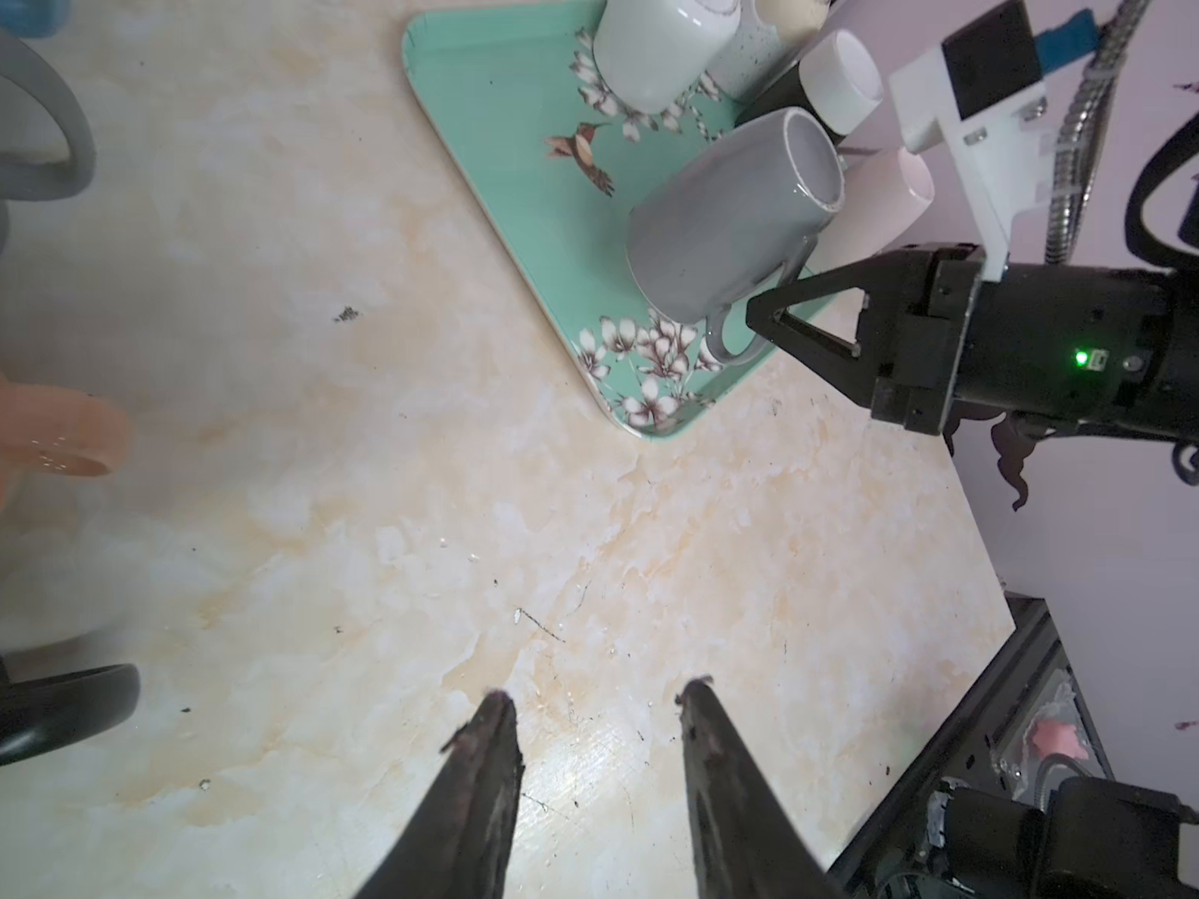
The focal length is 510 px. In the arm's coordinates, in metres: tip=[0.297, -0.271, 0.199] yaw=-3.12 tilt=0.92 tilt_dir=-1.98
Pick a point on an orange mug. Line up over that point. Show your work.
Orange mug: at (58, 437)
Going straight down, the gripper lands at: (403, 663)
Error right in the picture ≈ -0.118 m
Error up in the picture ≈ 0.065 m
Picture right, in the arm's axes = (cos(yaw), sin(yaw)) = (cos(-3.12), sin(-3.12)) = (-1.000, -0.022)
Picture up, in the arm's axes = (-sin(yaw), cos(yaw)) = (0.022, -1.000)
Move = error right × picture right + error up × picture up = -0.118 × (-1.000, -0.022) + 0.065 × (0.022, -1.000) = (0.119, -0.062) m
Goal = tip + move = (0.297, -0.271) + (0.119, -0.062) = (0.416, -0.333) m
Length of the move = √(0.119² + (-0.062)²) = 0.134 m
Lined up before the move (within 0.02 m)? 0.134 ≥ 0.02, so no
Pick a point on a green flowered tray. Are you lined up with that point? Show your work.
Green flowered tray: at (558, 156)
Going straight down, the gripper lands at: (403, 663)
Error right in the picture ≈ 0.070 m
Error up in the picture ≈ 0.321 m
Picture right, in the arm's axes = (cos(yaw), sin(yaw)) = (cos(-3.12), sin(-3.12)) = (-1.000, -0.022)
Picture up, in the arm's axes = (-sin(yaw), cos(yaw)) = (0.022, -1.000)
Move = error right × picture right + error up × picture up = 0.070 × (-1.000, -0.022) + 0.321 × (0.022, -1.000) = (-0.063, -0.323) m
Goal = tip + move = (0.297, -0.271) + (-0.063, -0.323) = (0.234, -0.594) m
Length of the move = √((-0.063)² + (-0.323)²) = 0.329 m
Lined up (within 0.02 m)? 0.329 ≥ 0.02, so no
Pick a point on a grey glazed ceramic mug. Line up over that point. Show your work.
Grey glazed ceramic mug: at (734, 219)
Going straight down, the gripper lands at: (403, 663)
Error right in the picture ≈ 0.119 m
Error up in the picture ≈ 0.202 m
Picture right, in the arm's axes = (cos(yaw), sin(yaw)) = (cos(-3.12), sin(-3.12)) = (-1.000, -0.022)
Picture up, in the arm's axes = (-sin(yaw), cos(yaw)) = (0.022, -1.000)
Move = error right × picture right + error up × picture up = 0.119 × (-1.000, -0.022) + 0.202 × (0.022, -1.000) = (-0.115, -0.205) m
Goal = tip + move = (0.297, -0.271) + (-0.115, -0.205) = (0.182, -0.476) m
Length of the move = √((-0.115)² + (-0.205)²) = 0.235 m
Lined up before the move (within 0.02 m)? 0.235 ≥ 0.02, so no
